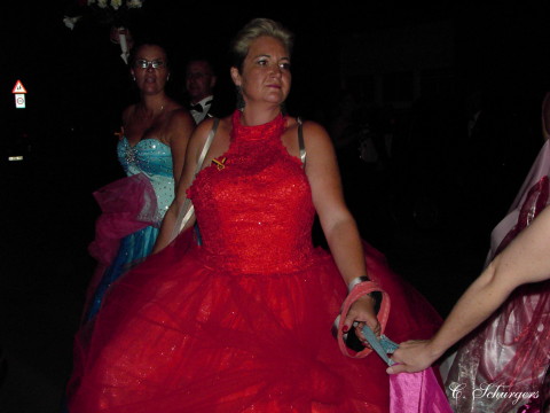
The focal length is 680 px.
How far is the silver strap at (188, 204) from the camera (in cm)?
202.0
